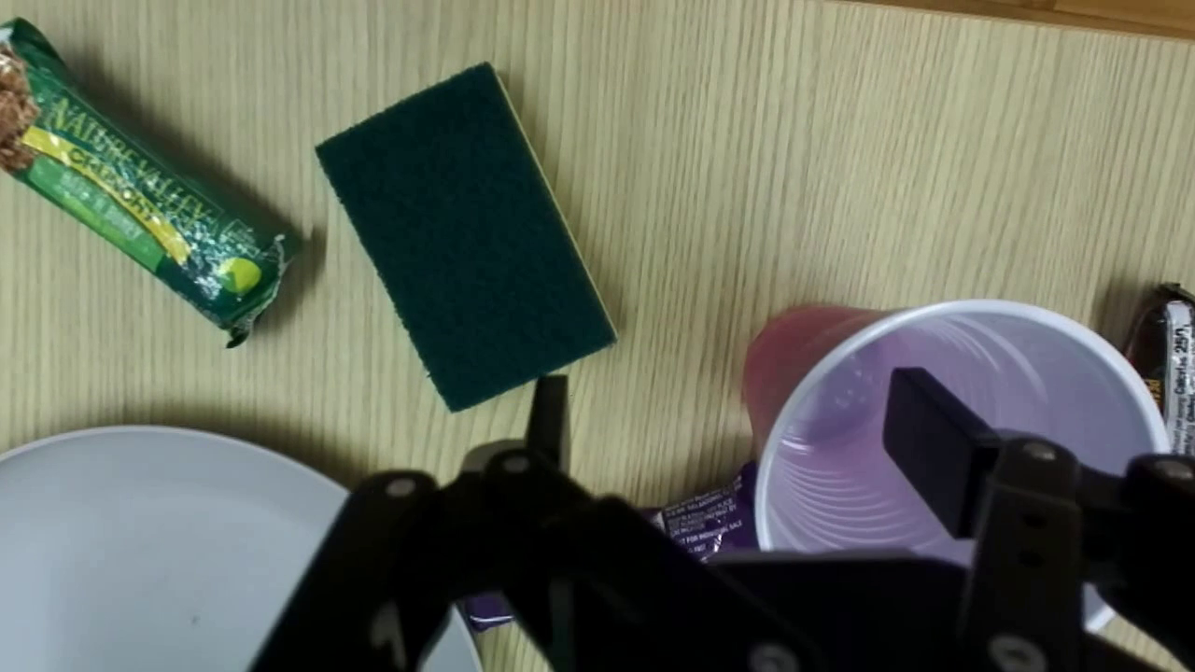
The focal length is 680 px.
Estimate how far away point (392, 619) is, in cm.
8.8
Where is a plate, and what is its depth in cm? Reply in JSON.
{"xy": [168, 521], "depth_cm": 28.2}
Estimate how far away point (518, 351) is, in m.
0.254
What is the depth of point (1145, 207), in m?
0.260
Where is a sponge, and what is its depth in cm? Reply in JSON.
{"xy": [433, 171], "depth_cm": 24.3}
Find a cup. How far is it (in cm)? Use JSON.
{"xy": [815, 469], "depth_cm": 26.2}
